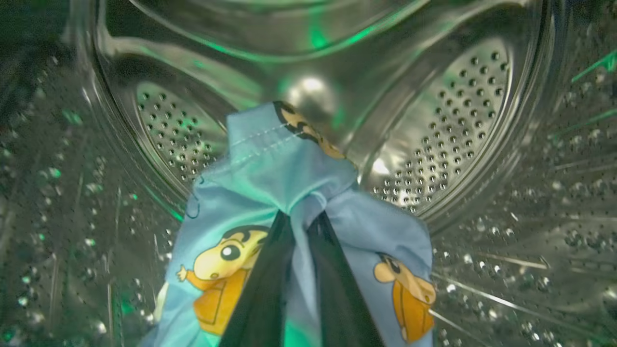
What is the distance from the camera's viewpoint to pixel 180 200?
296 millimetres

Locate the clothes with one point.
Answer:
[270,164]

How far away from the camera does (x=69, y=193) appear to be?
21.6 centimetres

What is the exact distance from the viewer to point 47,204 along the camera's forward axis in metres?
0.194

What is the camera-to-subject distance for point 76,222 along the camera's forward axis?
21.6cm

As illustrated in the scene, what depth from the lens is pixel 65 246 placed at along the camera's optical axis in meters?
0.201

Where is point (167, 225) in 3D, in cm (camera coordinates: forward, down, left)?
(29.0, 7.3, 17.5)

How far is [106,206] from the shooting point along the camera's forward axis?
9.78 inches

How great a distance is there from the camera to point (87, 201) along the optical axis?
0.759ft

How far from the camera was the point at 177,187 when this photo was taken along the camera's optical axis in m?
0.295
